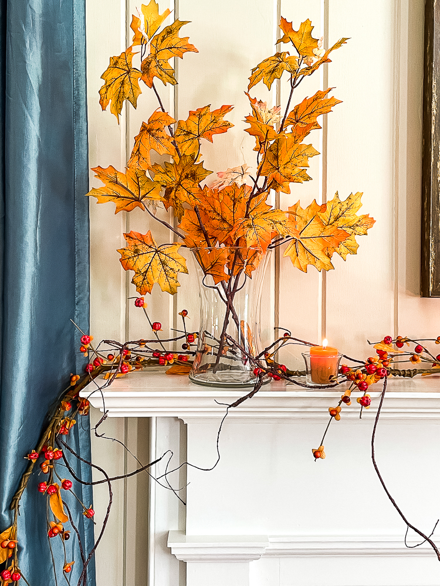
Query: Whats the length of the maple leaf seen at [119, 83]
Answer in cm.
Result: 12.4
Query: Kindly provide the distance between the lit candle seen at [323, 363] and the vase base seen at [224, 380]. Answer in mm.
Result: 163
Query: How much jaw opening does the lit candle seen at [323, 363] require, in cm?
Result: 4.4
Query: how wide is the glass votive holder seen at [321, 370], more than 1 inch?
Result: yes
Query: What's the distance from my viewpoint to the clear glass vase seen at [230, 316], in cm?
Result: 100.5
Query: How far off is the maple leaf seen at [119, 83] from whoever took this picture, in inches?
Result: 38.5
